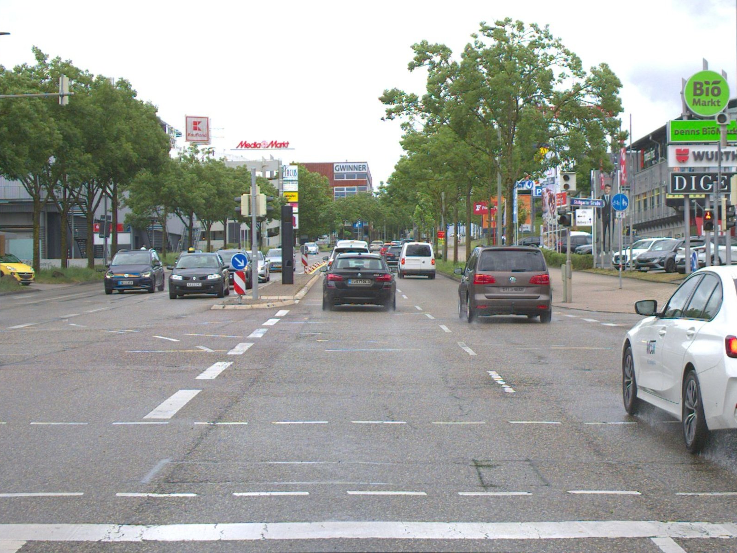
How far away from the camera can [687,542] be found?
822cm

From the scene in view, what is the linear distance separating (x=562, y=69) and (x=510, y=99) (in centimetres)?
233

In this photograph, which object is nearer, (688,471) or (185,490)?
(185,490)

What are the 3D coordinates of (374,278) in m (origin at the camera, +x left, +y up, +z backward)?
(-0.15, -0.04, -38.42)

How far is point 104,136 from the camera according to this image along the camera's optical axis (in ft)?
257

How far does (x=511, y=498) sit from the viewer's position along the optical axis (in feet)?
31.8

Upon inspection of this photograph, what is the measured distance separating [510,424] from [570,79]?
4587 centimetres

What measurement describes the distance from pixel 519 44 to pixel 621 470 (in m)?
46.8

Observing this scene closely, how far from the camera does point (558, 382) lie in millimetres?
17984

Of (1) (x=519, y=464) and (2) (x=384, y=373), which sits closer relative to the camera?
(1) (x=519, y=464)

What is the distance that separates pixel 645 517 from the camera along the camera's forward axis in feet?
29.4

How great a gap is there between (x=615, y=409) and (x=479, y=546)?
714 cm

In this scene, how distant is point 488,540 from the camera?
8.31 metres

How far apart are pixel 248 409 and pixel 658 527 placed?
650 cm

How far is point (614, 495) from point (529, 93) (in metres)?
46.9

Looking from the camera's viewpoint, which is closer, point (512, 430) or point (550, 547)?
point (550, 547)

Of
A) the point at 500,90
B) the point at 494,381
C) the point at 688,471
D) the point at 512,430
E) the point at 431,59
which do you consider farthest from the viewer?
the point at 431,59

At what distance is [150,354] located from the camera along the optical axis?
72.6 ft

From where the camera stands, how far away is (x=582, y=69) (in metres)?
57.4

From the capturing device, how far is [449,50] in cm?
5991

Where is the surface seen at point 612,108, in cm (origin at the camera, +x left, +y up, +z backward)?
(-881, 602, -5685)

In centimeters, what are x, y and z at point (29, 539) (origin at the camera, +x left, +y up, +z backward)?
(174, -134, -813)

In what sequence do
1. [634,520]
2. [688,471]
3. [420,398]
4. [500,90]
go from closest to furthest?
1. [634,520]
2. [688,471]
3. [420,398]
4. [500,90]
